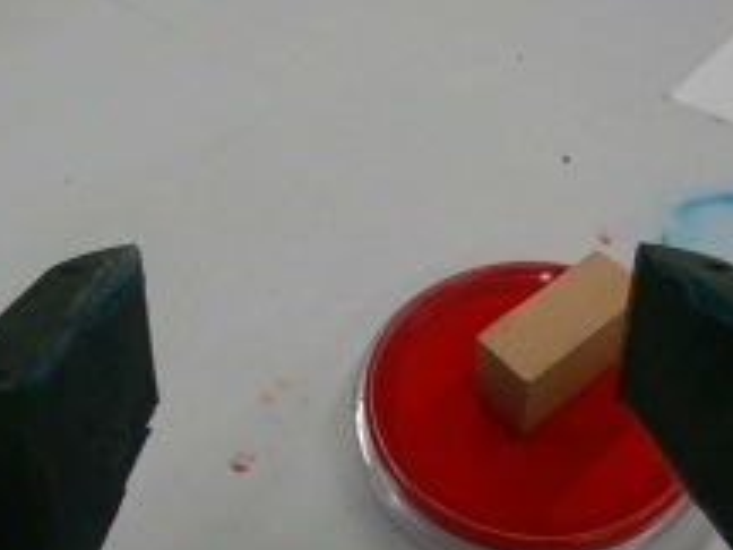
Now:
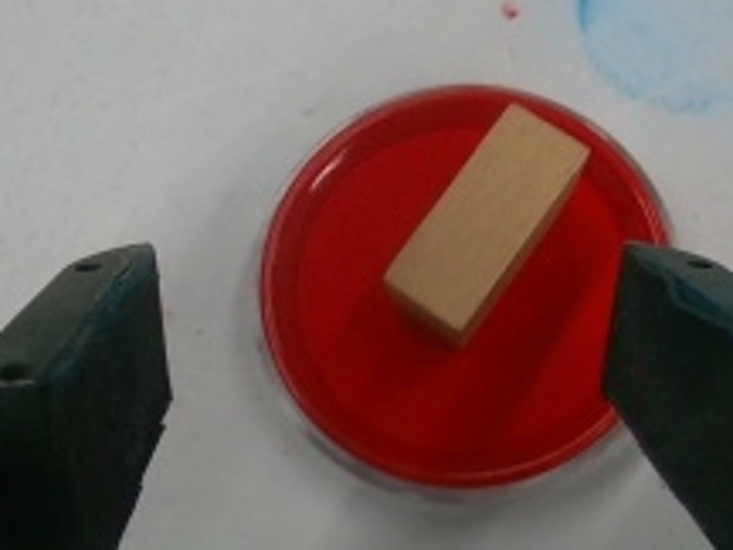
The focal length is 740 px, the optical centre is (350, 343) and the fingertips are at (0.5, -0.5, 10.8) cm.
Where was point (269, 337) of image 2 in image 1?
[367, 397]
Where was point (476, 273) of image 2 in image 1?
[549, 347]
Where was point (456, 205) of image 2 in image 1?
[541, 303]
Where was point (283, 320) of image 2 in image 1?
[380, 394]
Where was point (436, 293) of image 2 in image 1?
[514, 354]
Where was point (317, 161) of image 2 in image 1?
[434, 289]
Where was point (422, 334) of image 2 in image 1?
[494, 419]
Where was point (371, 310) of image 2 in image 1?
[454, 397]
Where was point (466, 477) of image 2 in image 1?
[520, 537]
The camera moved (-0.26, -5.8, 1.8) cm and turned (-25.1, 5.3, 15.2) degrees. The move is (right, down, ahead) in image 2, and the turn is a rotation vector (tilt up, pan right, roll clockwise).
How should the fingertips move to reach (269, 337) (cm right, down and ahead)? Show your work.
Match in image 1: (367, 397)
Lens distortion: small
With the camera's turn undone = (367, 397) rotated by (25.1, -5.3, -15.2) degrees = (266, 66)
Shift in y = 66 - 337 = -271 px
Pixels from centre = 66 - 343 = -277 px
Depth = (focal length · move down - pixels from centre · move ahead) / shift = (740 · (-5.8) - (-277) · 1.8) / (-271) = (-4292 - (-498.6)) / (-271) = -3793.4 / (-271) = 14.0 cm
Right of the camera = (x - centre x) · depth / focal length = (269 - 350) · 14.0 / 740 = -1.5 cm
Down from the camera = (y - centre y) · depth / focal length = (337 - 343) · 14.0 / 740 = -0.1 cm
From the fingertips = (right, down, depth) - fingertips = (-1.5, -0.1, 14.0) - (0.5, -0.5, 10.8) = (-2.0, 0.4, 3.2) cm
Between the fingers? no
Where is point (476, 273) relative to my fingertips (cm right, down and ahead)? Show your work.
Match in image 1: (549, 347)
Lens distortion: small
With the camera's turn undone = (549, 347) rotated by (25.1, -5.3, -15.2) degrees = (443, -42)
Shift in y = -42 - 273 = -315 px
Pixels from centre = -42 - 343 = -385 px
Depth = (focal length · move down - pixels from centre · move ahead) / shift = (740 · (-5.8) - (-385) · 1.8) / (-315) = (-4292 - (-693)) / (-315) = -3599 / (-315) = 11.4 cm
Right of the camera = (x - centre x) · depth / focal length = (476 - 350) · 11.4 / 740 = 1.9 cm
Down from the camera = (y - centre y) · depth / focal length = (273 - 343) · 11.4 / 740 = -1.1 cm
From the fingertips = (right, down, depth) - fingertips = (1.9, -1.1, 11.4) - (0.5, -0.5, 10.8) = (1.4, -0.6, 0.6) cm
Between the fingers? maybe
